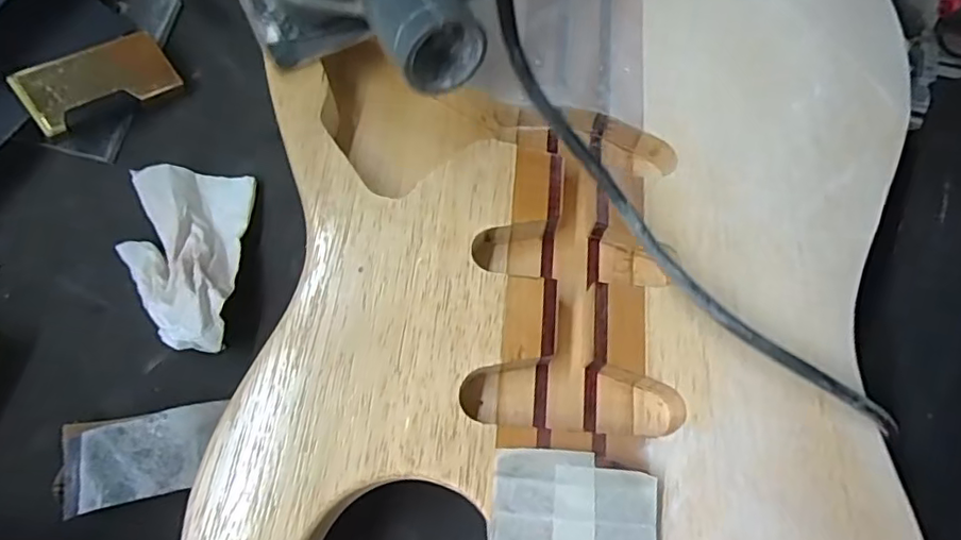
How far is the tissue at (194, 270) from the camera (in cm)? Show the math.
Opposite edges: (201, 173), (165, 344)
Actual size ≈ 8.2 cm
Size in the image = √((201 - 165)² + (344 - 173)²) = 175 px
Focal length ≈ 610 px
Distance = focal length × actual size / size in the image = 610 × 8.2 / 175 = 28.6 cm
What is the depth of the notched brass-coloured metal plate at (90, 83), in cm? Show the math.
Opposite edges: (24, 108), (164, 53)
Actual size ≈ 7.5 cm
Size in the image = √((164 - 24)² + (108 - 53)²) = 150 px
Distance = focal length × actual size / size in the image = 610 × 7.5 / 150 = 30.5 cm
